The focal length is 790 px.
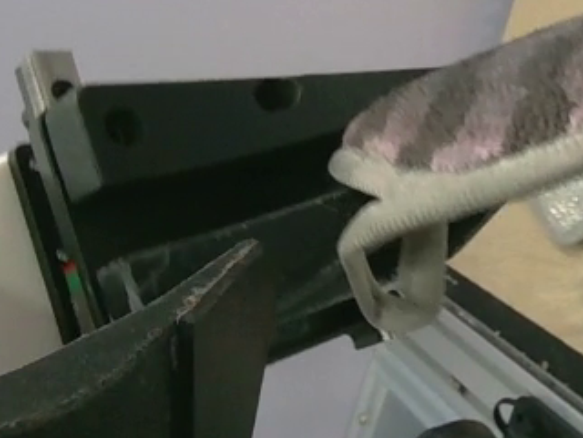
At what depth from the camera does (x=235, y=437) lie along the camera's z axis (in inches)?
4.99

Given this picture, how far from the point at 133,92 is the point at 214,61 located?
1.365 feet

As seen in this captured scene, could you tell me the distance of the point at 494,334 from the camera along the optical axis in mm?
571

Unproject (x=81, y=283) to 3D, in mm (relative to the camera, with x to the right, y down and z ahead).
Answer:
(-40, 12, 169)

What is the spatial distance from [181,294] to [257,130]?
0.061 metres

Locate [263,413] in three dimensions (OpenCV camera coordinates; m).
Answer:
(-0.020, 0.162, 0.691)

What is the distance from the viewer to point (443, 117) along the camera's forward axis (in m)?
0.136

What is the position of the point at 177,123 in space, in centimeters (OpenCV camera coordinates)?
(-2.2, -2.0, 16.8)

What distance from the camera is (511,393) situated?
542 millimetres

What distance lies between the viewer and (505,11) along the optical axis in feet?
2.095

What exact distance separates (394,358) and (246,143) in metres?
0.533

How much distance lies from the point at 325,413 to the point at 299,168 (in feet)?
1.849

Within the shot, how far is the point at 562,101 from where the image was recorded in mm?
115

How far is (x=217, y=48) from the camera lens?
1.881 feet

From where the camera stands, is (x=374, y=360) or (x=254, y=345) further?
(x=374, y=360)

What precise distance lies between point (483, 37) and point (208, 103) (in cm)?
51.6

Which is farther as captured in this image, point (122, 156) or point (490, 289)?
point (490, 289)

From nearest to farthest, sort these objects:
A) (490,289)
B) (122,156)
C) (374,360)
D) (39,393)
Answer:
(39,393)
(122,156)
(490,289)
(374,360)

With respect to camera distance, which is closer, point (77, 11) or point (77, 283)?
point (77, 283)

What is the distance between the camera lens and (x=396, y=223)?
0.462 feet

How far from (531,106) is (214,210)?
0.077 metres

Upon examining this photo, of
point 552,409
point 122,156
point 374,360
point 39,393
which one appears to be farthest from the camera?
point 374,360

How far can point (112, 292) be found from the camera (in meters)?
0.162
